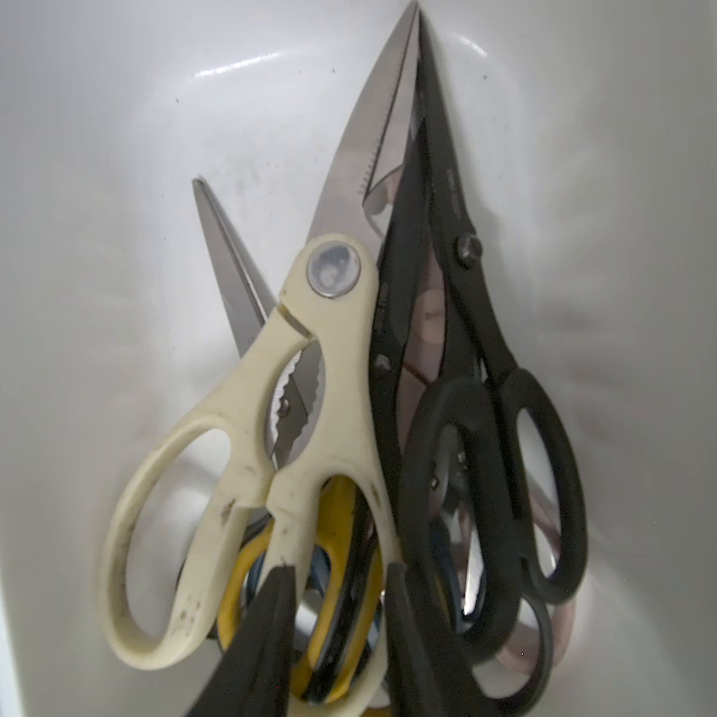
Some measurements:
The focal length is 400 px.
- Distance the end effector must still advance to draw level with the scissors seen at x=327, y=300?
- 1.7 in
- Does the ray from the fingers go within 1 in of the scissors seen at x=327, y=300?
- Nope
